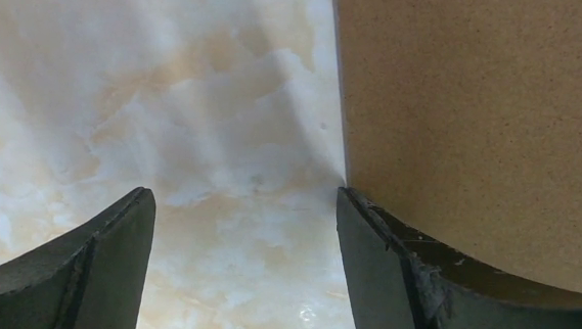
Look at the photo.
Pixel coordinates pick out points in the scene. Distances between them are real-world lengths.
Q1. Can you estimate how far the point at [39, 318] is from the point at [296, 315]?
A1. Close to 12.6 centimetres.

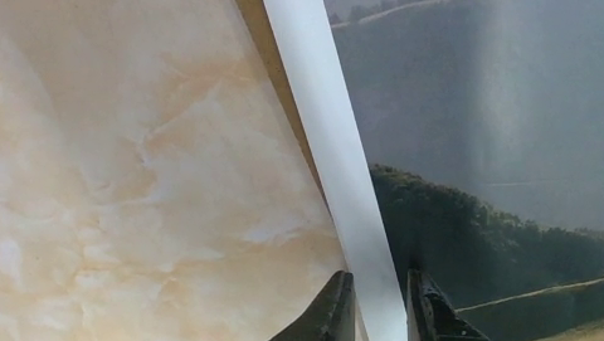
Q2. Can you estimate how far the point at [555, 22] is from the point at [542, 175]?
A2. Close to 3.7 centimetres.

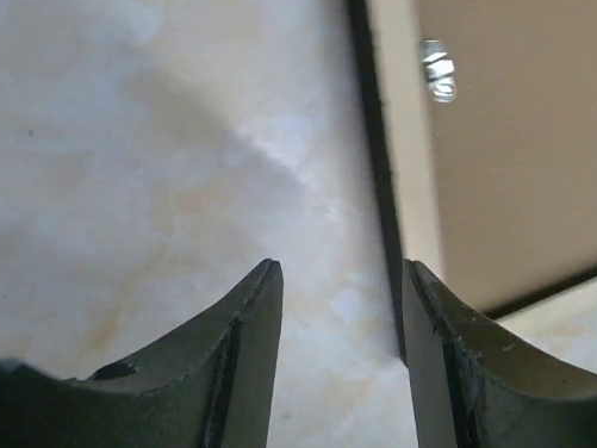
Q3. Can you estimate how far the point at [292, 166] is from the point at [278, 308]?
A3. Close to 6.3 centimetres.

